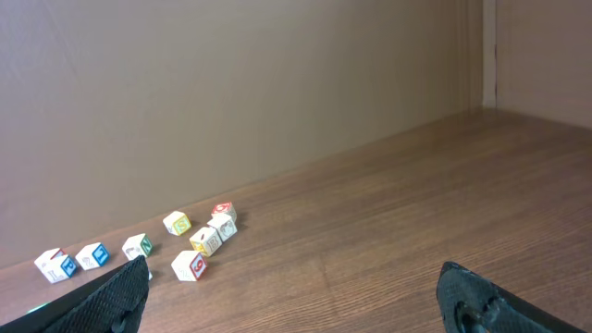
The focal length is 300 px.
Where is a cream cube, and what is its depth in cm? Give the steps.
Location: (190, 264)
Opposite edges: (171, 265), (206, 265)
Apparent size = 206 - 171 = 35 px
Physical size ~ 4.6 cm
Depth = focal length * physical size / apparent size = 300 * 4.6 / 35 = 39.4 cm
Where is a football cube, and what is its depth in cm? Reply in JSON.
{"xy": [93, 254], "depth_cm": 50.0}
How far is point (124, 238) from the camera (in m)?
0.582
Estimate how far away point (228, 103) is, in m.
0.578
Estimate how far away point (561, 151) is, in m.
0.440
